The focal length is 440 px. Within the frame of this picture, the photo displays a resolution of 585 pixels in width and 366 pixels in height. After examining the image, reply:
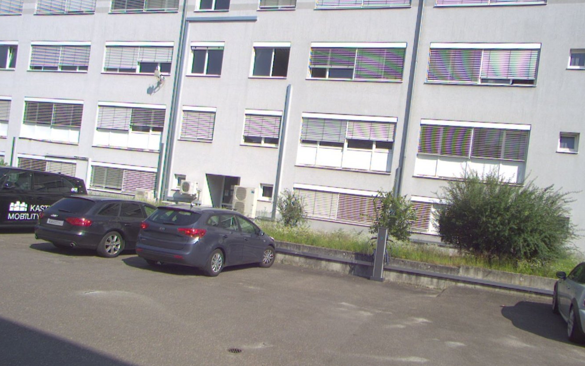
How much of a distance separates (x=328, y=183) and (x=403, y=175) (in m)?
3.23

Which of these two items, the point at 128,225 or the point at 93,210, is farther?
the point at 128,225

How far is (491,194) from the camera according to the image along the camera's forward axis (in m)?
12.9

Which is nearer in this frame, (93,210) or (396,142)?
(93,210)

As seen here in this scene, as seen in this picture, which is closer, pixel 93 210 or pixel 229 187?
pixel 93 210

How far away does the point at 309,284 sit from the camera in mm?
10165

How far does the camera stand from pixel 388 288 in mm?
10807

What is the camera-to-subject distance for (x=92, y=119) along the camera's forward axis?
2414 centimetres

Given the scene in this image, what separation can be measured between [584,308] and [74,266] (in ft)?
31.5

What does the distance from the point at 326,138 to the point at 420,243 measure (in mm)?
6959

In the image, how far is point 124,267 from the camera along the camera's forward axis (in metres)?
9.69

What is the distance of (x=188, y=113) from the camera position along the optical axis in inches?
872

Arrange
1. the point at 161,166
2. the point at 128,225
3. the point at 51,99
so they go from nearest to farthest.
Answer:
the point at 128,225 → the point at 161,166 → the point at 51,99

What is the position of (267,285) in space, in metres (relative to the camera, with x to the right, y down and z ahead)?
(-0.54, 2.14, 9.29)

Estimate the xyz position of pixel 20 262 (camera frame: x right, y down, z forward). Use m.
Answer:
(-5.24, 1.50, 8.69)

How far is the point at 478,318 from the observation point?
814 cm

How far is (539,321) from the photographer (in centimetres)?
844

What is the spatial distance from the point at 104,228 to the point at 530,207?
35.4 feet

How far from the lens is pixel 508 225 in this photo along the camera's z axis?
1158 centimetres

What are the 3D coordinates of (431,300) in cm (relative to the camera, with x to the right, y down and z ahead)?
(321, 261, 967)

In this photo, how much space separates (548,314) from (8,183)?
14.4m

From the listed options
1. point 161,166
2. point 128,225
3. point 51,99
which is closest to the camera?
point 128,225

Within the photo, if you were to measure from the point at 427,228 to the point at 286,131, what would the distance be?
746 cm
